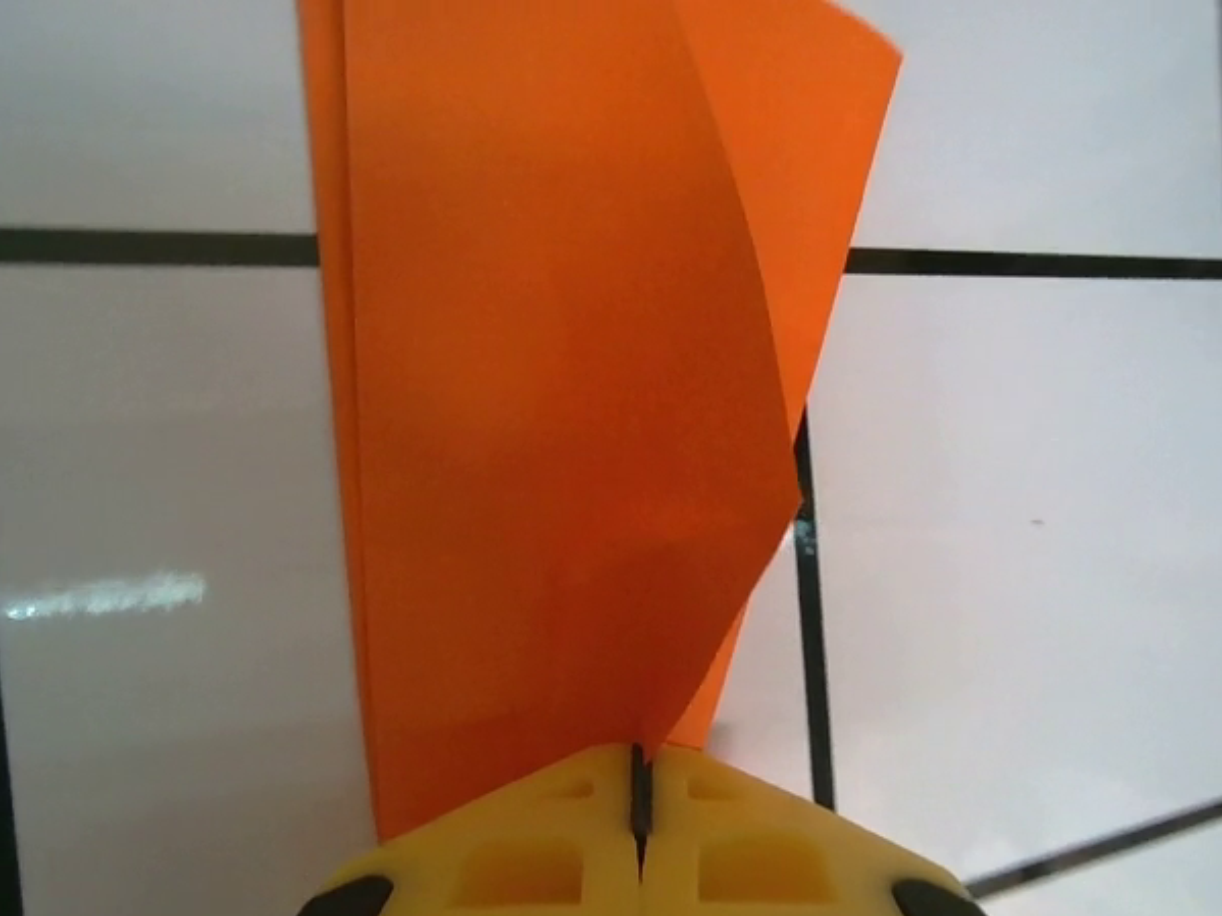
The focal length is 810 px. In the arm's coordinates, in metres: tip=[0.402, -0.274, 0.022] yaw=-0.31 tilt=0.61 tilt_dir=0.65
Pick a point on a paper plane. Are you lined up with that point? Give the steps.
Paper plane: pixel (555, 390)
Going straight down, the gripper lands at: (604, 756)
Error right in the picture ≈ -0.007 m
Error up in the picture ≈ 0.048 m
Picture right, in the arm's axes = (cos(yaw), sin(yaw)) = (cos(-0.31), sin(-0.31)) = (0.952, -0.305)
Picture up, in the arm's axes = (-sin(yaw), cos(yaw)) = (0.305, 0.952)
Move = error right · picture right + error up · picture up = -0.007 · (0.952, -0.305) + 0.048 · (0.305, 0.952) = (0.008, 0.048) m
Goal = tip + move = (0.402, -0.274) + (0.008, 0.048) = (0.410, -0.226) m
Length of the move = √(0.008² + 0.048²) = 0.049 m
Lined up (within 0.02 m)? 0.049 ≥ 0.02, so no
